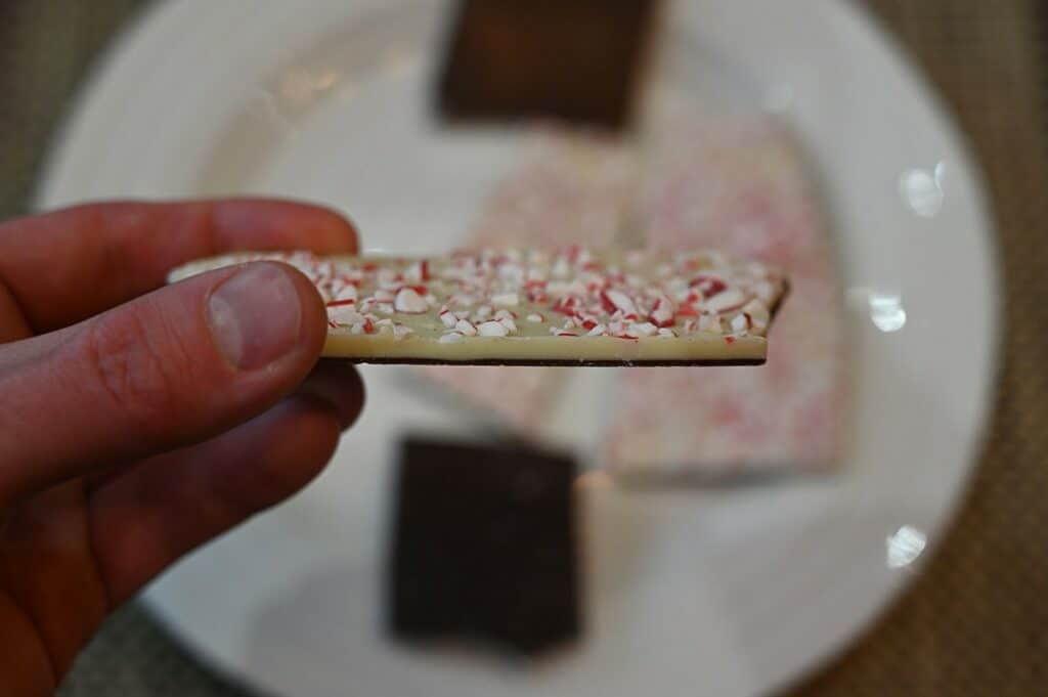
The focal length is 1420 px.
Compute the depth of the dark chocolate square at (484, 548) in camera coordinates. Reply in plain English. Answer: By my estimate, the dark chocolate square at (484, 548) is 12 inches from the camera.
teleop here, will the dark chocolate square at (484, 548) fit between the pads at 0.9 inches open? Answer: no
